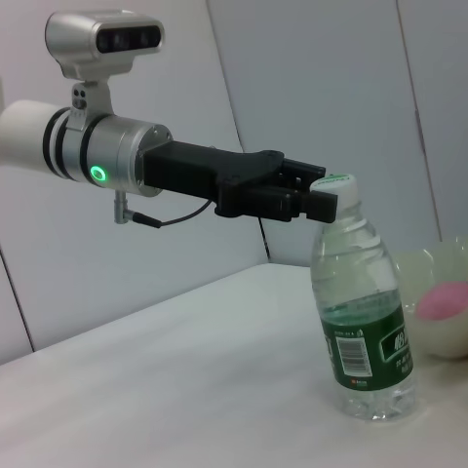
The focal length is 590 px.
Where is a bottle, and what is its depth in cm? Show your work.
Position in the image: (354, 278)
Edge pixels: (327, 176), (388, 419)
Size in pixels = √((388 - 327)² + (419 - 176)²) = 251 px
Real size ≈ 18.0 cm
Distance = focal length · real size / size in pixels = 590 · 18.0 / 251 = 42.3 cm
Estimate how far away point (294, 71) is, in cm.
80.4
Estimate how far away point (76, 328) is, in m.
0.848
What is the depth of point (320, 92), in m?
0.774
